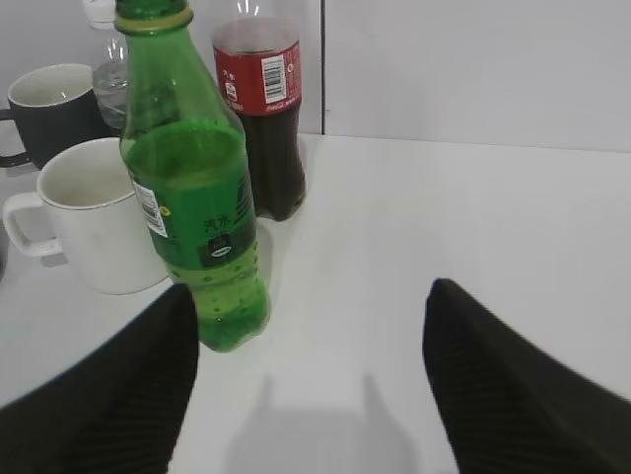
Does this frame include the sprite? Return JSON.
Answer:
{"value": true}
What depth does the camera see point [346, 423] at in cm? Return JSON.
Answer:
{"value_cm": 29}
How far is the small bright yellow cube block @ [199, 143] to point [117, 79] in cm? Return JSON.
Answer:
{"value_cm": null}
